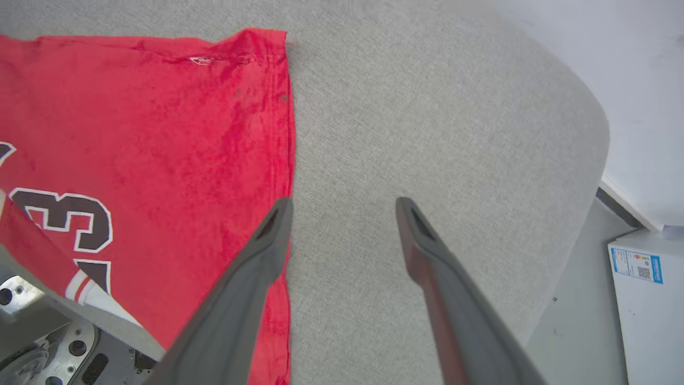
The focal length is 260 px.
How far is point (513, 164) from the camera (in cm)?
28.1
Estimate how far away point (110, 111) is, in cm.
21.7
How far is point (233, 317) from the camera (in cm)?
6.4
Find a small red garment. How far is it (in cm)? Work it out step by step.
Position in the image: (148, 119)
Endpoints: (147, 37), (147, 329)
Size in pixels = 329 - 37 = 292 px
True size: about 25.4 cm
Distance from the camera = focal length * true size / size in pixels = 260 * 25.4 / 292 = 22.6 cm
